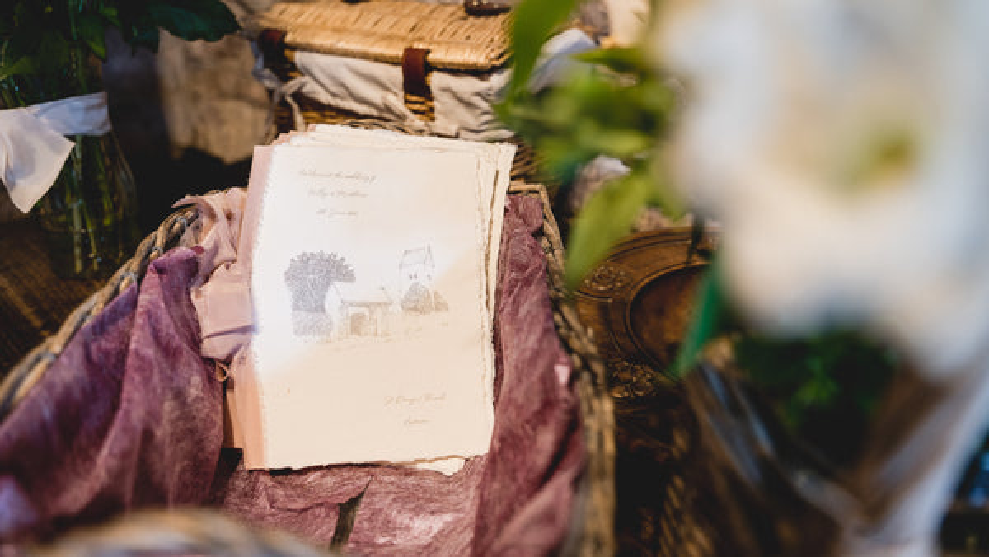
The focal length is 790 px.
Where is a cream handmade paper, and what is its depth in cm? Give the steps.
Position in the image: (366, 305)
Edges: (350, 460), (386, 147)
Size in the image = √((386 − 350)² + (460 − 147)²) = 315 px
Physical size ≈ 20.8 cm
Distance from the camera = focal length × physical size ÷ size in the image = 790 × 20.8 ÷ 315 = 52.2 cm
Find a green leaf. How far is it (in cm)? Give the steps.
Position in the image: (703, 322)
Edges: (681, 376), (716, 264)
Size in the image = √((716 − 681)² + (376 − 264)²) = 117 px
Physical size ≈ 4.8 cm
Distance from the camera = focal length × physical size ÷ size in the image = 790 × 4.8 ÷ 117 = 32.4 cm
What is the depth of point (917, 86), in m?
0.257
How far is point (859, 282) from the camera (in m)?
0.268
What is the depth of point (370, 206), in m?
0.529
